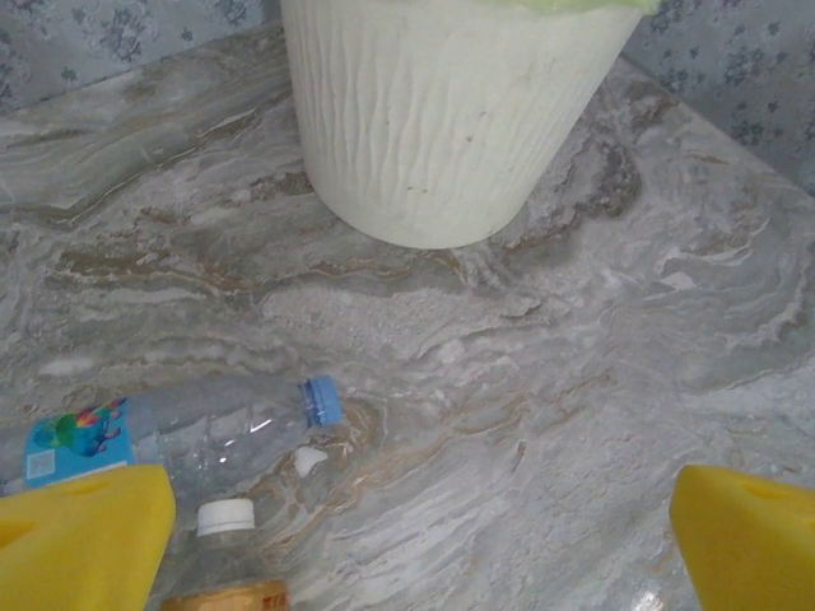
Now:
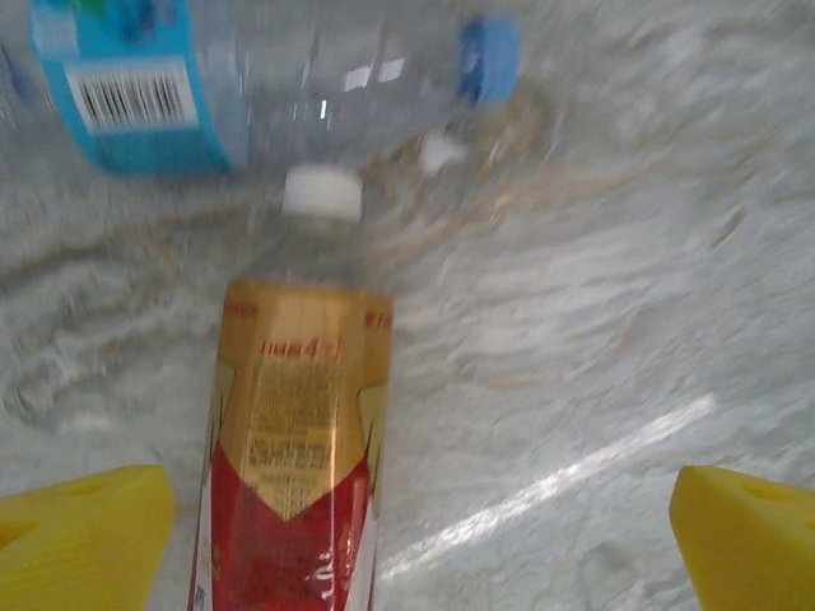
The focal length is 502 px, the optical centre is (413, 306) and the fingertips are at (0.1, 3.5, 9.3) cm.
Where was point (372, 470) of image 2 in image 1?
out of view
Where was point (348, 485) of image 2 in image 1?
out of view
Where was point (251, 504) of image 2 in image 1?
out of view
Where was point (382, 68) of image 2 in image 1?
[254, 423]
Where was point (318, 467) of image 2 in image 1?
out of view
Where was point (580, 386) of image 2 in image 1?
[449, 607]
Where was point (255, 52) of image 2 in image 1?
[170, 437]
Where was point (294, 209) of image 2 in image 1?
[206, 531]
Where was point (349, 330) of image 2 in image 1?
out of view
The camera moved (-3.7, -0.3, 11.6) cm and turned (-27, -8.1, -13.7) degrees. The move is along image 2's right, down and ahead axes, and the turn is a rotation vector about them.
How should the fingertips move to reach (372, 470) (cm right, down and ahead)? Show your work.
Match in image 1: out of view, so can't triangulate
Depth by eye ≈ 17.9 cm
Right of the camera = (x − centre x) × depth / focal length = (372 − 413) × 17.9 / 502 = -1.5 cm
Down from the camera = (y − centre y) × depth / focal length = (470 − 306) × 17.9 / 502 = 5.8 cm
Offset = (right, down, depth) − fingertips = (-1.5, 5.8, 17.9) − (0.1, 3.5, 9.3) = (-1.6, 2.3, 8.6) cm
Would the fingertips close on that exact spot? no
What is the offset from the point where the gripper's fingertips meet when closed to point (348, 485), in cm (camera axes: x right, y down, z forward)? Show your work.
Match in image 1: out of view, so can't triangulate
Depth by eye ≈ 17.0 cm
Right of the camera = (x − centre x) × depth / focal length = (348 − 413) × 17.0 / 502 = -2.2 cm
Down from the camera = (y − centre y) × depth / focal length = (485 − 306) × 17.0 / 502 = 6.1 cm
Offset = (right, down, depth) − fingertips = (-2.2, 6.1, 17.0) − (0.1, 3.5, 9.3) = (-2.3, 2.6, 7.7) cm
Would the fingertips close on that exact spot? no
